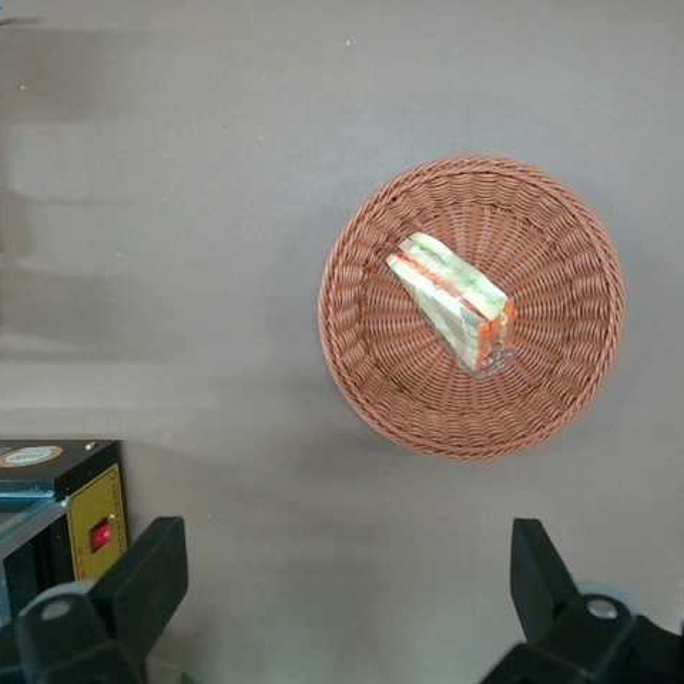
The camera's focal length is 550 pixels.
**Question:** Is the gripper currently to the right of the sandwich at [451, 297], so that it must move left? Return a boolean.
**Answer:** false

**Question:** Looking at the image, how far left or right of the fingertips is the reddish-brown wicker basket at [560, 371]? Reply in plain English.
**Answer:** Compared with the fingertips, the reddish-brown wicker basket at [560, 371] sits off to the side by 18.7 cm right.

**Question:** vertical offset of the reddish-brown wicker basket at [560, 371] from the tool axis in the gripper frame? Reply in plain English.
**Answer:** The gripper's vertical error to the reddish-brown wicker basket at [560, 371], expressed in its own frame, is 3.8 cm down.

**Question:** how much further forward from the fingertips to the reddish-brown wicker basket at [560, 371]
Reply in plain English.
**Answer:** The axial distance from the jaws to the reddish-brown wicker basket at [560, 371] is 40.7 cm.

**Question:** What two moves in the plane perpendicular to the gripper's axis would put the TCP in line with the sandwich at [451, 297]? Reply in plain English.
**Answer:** Aligning the claw with the sandwich at [451, 297] in the gripper's frame takes 6.3 cm right and 4.4 cm up.

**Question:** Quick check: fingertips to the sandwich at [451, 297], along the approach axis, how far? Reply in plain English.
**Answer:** In the gripper's forward direction, the gap from the tips to the sandwich at [451, 297] measures 33.1 cm.

